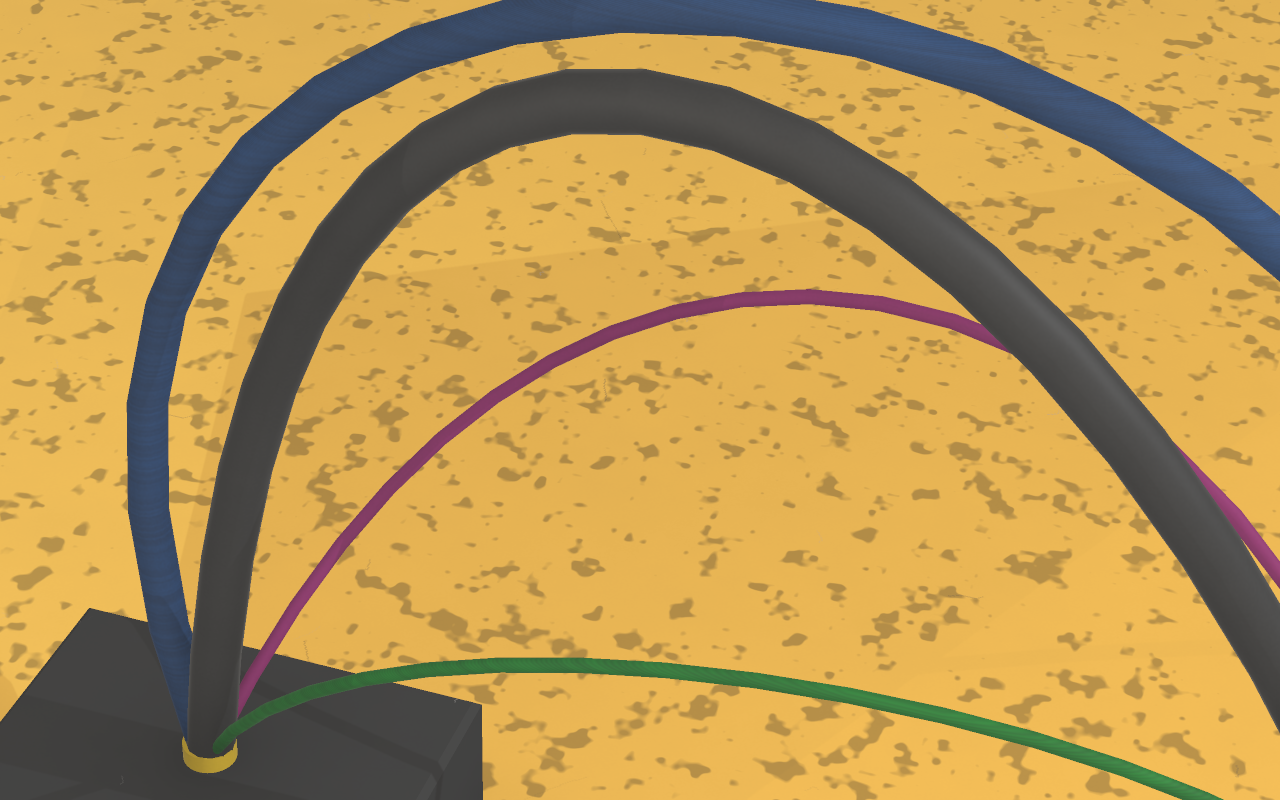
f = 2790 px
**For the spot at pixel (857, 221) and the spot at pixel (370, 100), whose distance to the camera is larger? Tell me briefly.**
the spot at pixel (370, 100)

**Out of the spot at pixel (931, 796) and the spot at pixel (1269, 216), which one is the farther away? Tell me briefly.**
The spot at pixel (931, 796), by depth.

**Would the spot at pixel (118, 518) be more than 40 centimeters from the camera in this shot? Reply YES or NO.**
YES.

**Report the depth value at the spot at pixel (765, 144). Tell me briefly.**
Roughly 54.1 centimeters from the viewpoint.

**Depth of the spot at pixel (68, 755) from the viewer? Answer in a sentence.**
The spot at pixel (68, 755) sits about 74.9 centimeters away.

